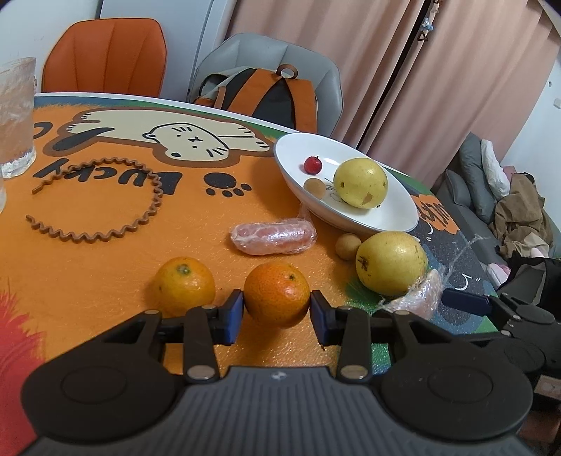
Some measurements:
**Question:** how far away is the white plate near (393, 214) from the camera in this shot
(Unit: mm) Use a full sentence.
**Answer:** In camera coordinates, the white plate near (393, 214) has a depth of 326 millimetres.

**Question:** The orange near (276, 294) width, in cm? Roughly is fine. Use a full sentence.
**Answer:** From the image, the width of the orange near (276, 294) is estimated at 4 centimetres.

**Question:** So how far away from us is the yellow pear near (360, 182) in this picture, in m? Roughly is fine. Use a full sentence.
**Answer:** The camera sees the yellow pear near (360, 182) at a depth of 0.28 metres.

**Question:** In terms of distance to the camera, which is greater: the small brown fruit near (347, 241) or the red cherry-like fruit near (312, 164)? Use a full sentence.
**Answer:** Between the small brown fruit near (347, 241) and the red cherry-like fruit near (312, 164), the object deeper in the scene is the red cherry-like fruit.

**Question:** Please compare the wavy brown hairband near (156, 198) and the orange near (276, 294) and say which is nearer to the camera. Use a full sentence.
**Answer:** Checking the wavy brown hairband near (156, 198) against the orange near (276, 294), the one with less depth is the orange.

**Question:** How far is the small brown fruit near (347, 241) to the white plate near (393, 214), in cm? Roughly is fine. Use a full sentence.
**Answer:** The estimated distance from the white plate near (393, 214) to the small brown fruit near (347, 241) is 12 centimetres.

